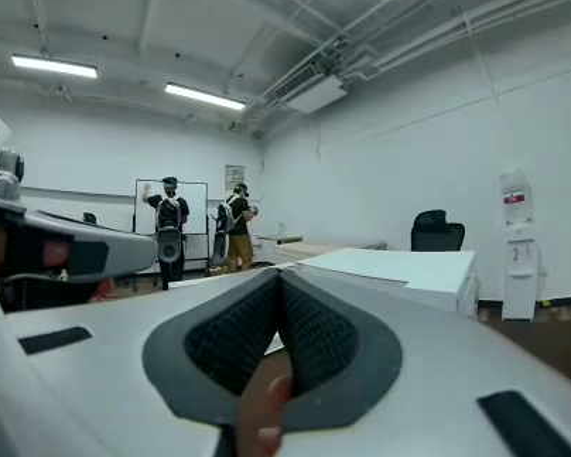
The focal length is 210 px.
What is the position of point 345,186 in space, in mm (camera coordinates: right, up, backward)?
(894, 603, -3057)

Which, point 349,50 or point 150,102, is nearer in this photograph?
point 349,50

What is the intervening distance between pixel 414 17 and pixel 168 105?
398.5cm

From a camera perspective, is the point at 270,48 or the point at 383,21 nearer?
the point at 383,21

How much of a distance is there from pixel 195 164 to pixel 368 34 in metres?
3.682

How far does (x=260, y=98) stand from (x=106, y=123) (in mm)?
2776

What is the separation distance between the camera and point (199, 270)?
3.972 metres

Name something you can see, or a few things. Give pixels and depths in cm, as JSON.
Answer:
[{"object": "microwave", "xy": [400, 270], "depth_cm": 47.1}]

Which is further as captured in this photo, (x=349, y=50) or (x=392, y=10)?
(x=349, y=50)

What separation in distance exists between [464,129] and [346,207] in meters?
1.826

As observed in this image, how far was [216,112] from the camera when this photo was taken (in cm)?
363.8

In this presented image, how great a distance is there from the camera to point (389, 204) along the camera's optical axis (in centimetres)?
254.8

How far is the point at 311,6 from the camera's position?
5.379 ft

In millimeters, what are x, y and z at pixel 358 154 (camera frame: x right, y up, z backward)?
(1050, 1010, -2817)

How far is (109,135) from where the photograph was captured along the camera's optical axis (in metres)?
2.808

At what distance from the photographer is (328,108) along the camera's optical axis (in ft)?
10.243

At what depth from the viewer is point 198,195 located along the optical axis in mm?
3575

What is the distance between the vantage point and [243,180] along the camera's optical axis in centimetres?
461.3
